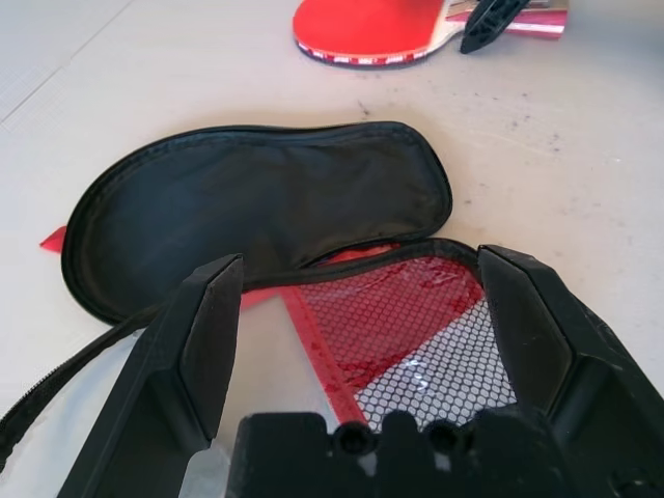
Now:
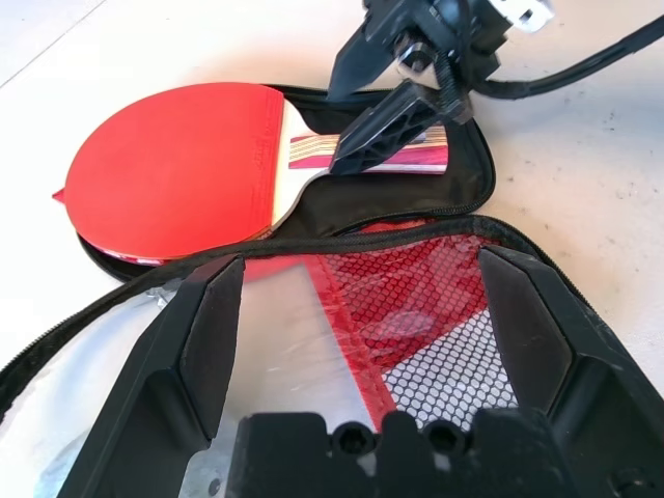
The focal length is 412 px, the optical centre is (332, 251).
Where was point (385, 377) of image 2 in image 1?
[357, 397]
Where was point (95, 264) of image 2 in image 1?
[82, 308]
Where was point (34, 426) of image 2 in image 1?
[30, 471]
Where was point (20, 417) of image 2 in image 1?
[20, 463]
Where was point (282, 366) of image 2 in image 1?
[263, 394]
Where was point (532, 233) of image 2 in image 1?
hidden
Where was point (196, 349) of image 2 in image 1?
on the gripper
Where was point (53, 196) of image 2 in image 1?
[41, 245]
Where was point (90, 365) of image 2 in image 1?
[82, 407]
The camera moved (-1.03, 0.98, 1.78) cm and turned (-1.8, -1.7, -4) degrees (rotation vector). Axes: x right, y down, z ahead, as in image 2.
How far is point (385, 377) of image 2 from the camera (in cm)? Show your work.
Same point in image 1: (357, 397)
Lens distortion: small
With the camera's turn undone = (357, 397) rotated by (1.8, 1.7, 4) degrees = (359, 385)
Shift in x = 359 - 385 = -26 px
Pixels from centre = 359 - 332 = 27 px
Depth = (focal length * move right - pixels from centre * move ahead) / shift = (412 * (-1.03) - 27 * 1.78) / (-26) = (-424.36 - 48.06) / (-26) = -472.42 / (-26) = 18.2 cm
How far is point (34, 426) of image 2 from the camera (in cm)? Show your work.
Same point in image 1: (30, 471)
Lens distortion: small
With the camera's turn undone = (30, 471) rotated by (1.8, 1.7, 4) degrees = (39, 430)
Shift in x = 39 - 34 = 5 px, too small to triangulate
Estimated depth: about 19.5 cm
